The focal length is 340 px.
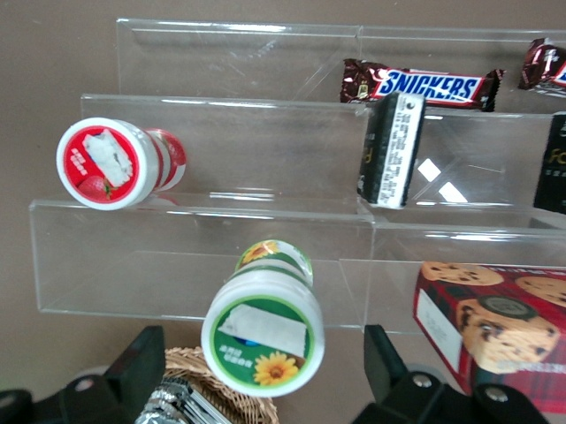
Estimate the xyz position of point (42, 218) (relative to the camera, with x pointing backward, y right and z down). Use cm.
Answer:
(-22.6, -16.4, 0.4)

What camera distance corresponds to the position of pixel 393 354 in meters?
0.11

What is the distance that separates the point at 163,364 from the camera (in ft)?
0.45

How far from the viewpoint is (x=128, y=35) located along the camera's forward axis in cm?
34.6

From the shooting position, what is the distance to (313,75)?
348 mm

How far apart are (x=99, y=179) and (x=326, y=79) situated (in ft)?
0.80

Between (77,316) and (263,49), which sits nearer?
(263,49)

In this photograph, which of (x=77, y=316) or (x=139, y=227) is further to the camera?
(x=77, y=316)

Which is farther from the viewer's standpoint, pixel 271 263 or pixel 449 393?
pixel 271 263

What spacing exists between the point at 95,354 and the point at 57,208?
10.36 inches

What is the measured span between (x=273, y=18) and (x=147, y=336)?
325 mm

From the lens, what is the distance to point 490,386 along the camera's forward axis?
0.302ft

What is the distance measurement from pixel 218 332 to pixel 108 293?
5.14 inches

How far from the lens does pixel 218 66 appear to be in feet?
1.14

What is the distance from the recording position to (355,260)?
0.23 m

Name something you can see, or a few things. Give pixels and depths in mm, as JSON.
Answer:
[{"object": "green gum", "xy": [263, 331], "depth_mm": 147}]

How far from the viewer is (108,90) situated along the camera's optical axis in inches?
13.98

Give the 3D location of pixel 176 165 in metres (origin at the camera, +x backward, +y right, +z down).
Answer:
(-0.256, -0.083, -0.035)
